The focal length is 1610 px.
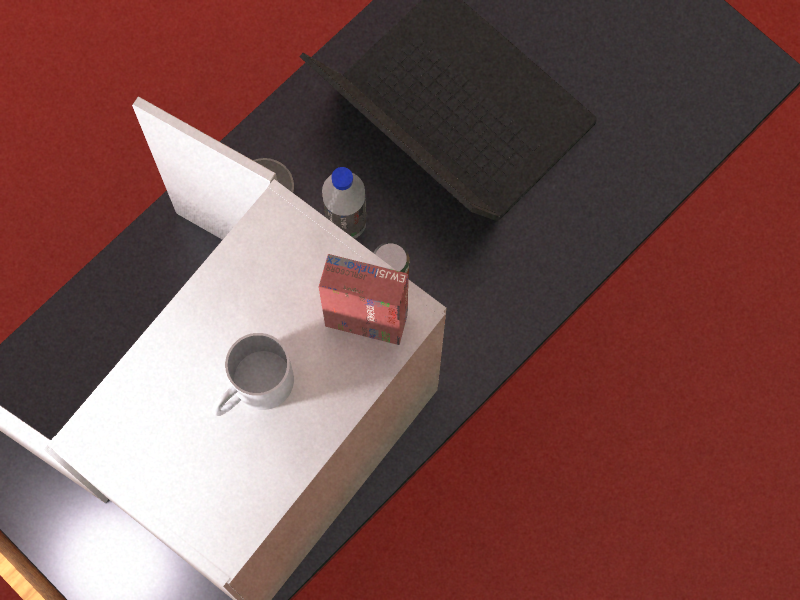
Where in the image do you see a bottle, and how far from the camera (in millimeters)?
(345, 201), 2282 millimeters

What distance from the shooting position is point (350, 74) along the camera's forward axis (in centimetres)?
248.7

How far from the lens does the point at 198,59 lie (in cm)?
351.8

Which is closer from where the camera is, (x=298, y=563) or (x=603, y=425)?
(x=298, y=563)

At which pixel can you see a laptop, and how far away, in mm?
(463,104), 2473 mm

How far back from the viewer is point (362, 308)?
5.985 feet

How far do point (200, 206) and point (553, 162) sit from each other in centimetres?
54.3

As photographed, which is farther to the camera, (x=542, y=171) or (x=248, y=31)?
(x=248, y=31)

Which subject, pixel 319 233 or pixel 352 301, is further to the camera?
pixel 319 233

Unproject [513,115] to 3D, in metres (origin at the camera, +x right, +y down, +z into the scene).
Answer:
(0.174, -0.283, 2.469)

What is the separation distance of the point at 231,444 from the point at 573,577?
146.3 cm

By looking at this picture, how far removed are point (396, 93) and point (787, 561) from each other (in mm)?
1368

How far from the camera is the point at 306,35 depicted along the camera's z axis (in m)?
3.53

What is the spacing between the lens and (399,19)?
252.6cm

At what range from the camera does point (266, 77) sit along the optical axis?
350.7cm

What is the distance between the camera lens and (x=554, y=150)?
245.3 centimetres

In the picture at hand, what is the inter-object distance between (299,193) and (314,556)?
0.55m

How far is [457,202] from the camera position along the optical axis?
2443mm

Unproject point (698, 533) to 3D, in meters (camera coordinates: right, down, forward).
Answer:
(0.601, 0.470, 3.237)
